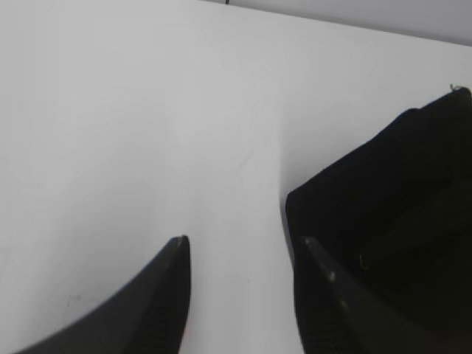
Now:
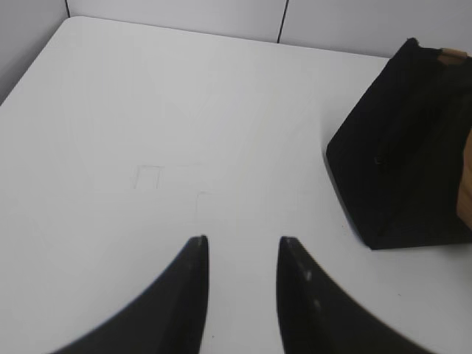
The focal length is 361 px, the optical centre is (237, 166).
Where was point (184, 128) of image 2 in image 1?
[12, 152]
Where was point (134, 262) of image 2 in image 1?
out of view
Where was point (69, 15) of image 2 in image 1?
out of view
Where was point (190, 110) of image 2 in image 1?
[26, 114]
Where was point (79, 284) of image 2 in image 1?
out of view
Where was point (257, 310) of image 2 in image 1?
out of view
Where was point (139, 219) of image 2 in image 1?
out of view
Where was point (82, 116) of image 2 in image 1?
out of view
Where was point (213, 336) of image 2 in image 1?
out of view
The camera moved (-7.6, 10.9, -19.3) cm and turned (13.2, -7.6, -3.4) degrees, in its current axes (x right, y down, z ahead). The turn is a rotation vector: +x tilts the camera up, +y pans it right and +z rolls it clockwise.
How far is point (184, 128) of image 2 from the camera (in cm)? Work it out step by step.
Same point in image 1: (12, 152)
Lens distortion: small
With the camera's turn undone = (12, 152) rotated by (-13.2, 7.6, 3.4) degrees = (70, 223)
Disparity in x = 70 - 184 = -114 px
Pixels from centre = 70 - 237 = -167 px
Depth = (focal length * move right - pixels from centre * move ahead) / disparity = (361 * (-7.6) - (-167) * (-19.3)) / (-114) = (-2743.6 - 3223.1) / (-114) = -5966.7 / (-114) = 52.3 cm
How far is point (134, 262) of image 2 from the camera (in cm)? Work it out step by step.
Same point in image 1: out of view, so can't triangulate
Depth: about 38.1 cm
